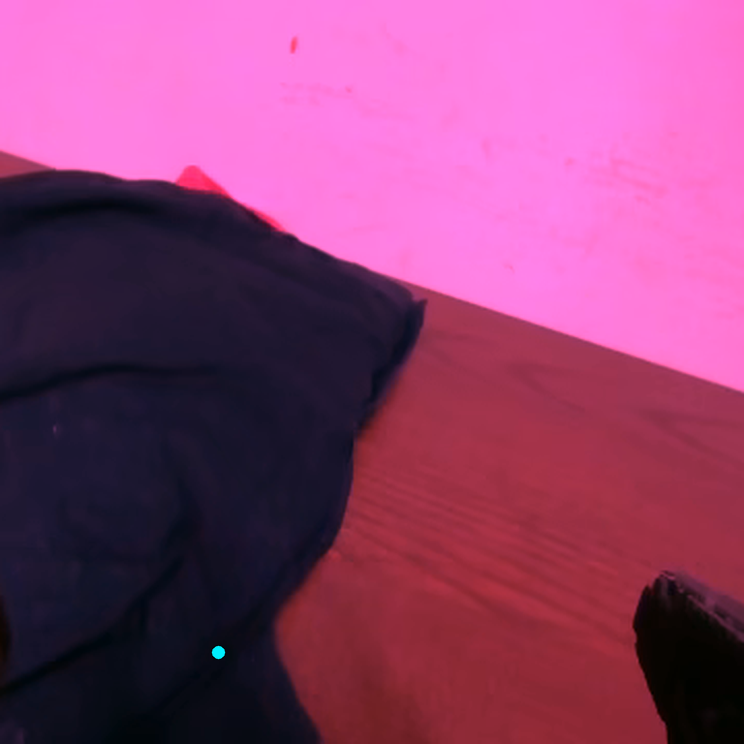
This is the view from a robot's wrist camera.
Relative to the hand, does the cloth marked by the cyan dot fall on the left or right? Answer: Pretty sure it's left.
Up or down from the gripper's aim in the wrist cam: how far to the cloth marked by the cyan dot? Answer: You need 118 mm down.
